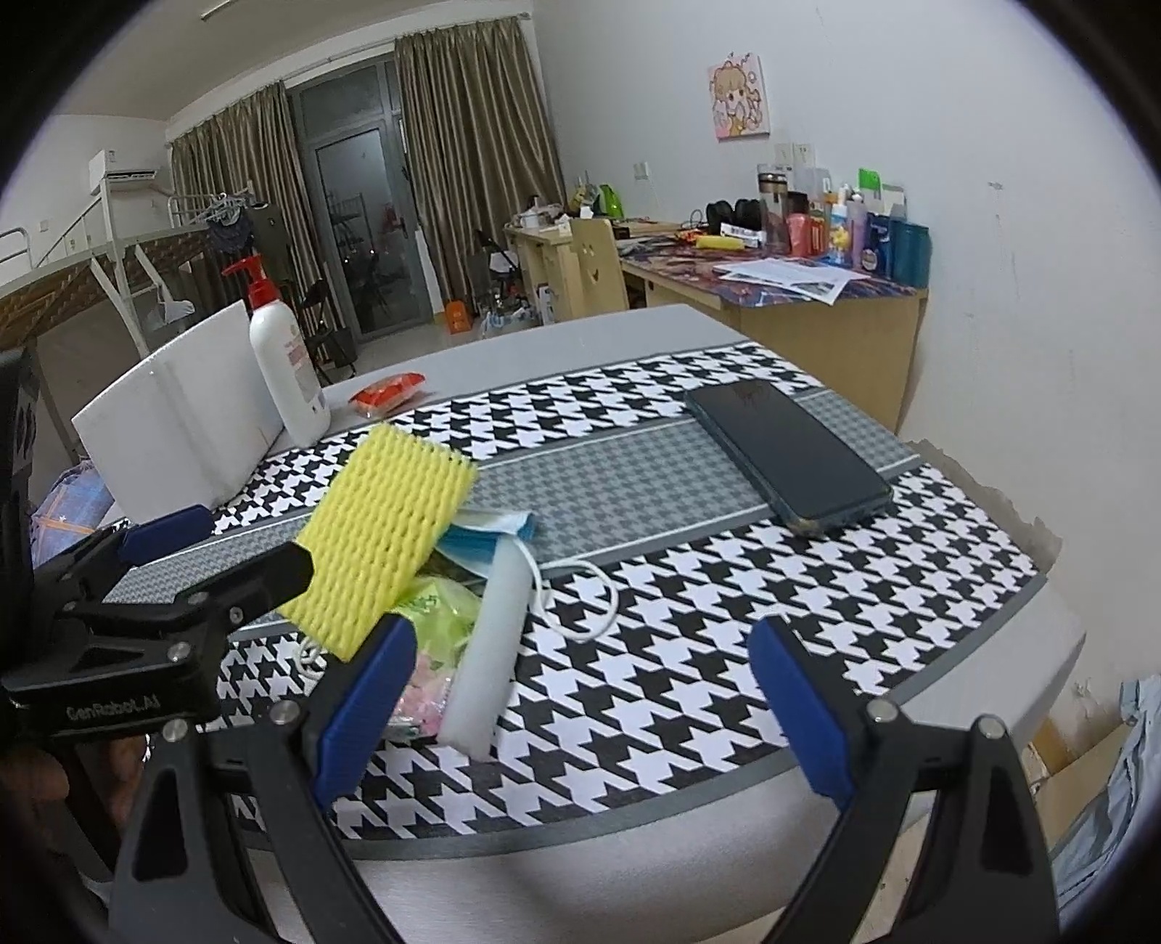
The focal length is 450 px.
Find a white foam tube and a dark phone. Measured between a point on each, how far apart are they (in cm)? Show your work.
White foam tube: pixel (477, 696), depth ≈ 15.6 cm
Dark phone: pixel (816, 483), depth ≈ 22.8 cm
Gap across the image ≈ 19.3 cm
Depth gap = 22.8 - 15.6 = 7.2 cm
Total distance = √(gap across the image² + depth gap²) = √(19.3² + 7.2²) = 20.6 cm
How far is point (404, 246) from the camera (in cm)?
319.1
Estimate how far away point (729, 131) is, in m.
1.059
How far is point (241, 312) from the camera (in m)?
0.345
